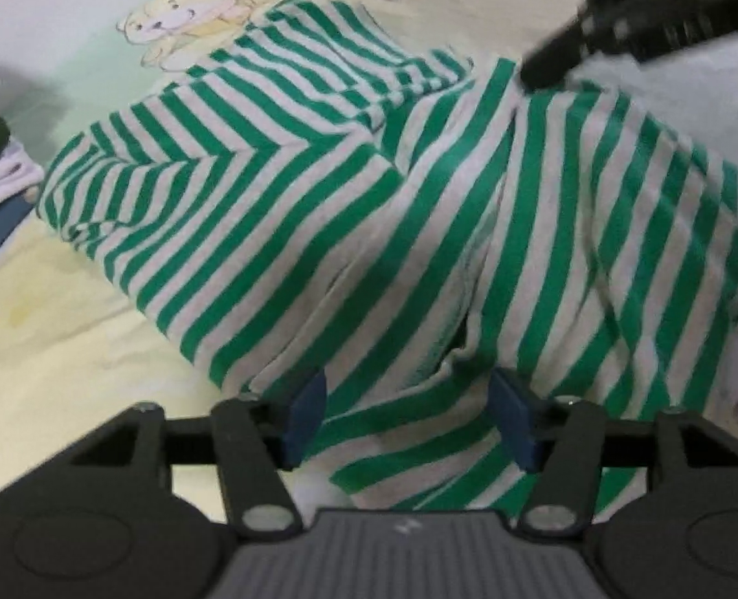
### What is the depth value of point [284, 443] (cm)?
9.6 centimeters from the camera.

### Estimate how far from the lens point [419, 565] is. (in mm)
Roughly 53 millimeters from the viewpoint.

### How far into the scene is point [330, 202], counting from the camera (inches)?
I'd say 8.4 inches.

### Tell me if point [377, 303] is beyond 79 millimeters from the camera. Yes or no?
yes

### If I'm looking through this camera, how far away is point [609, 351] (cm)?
It's 17.3 centimeters away.

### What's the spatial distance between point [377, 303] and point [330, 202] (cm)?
About 5.4 centimeters.

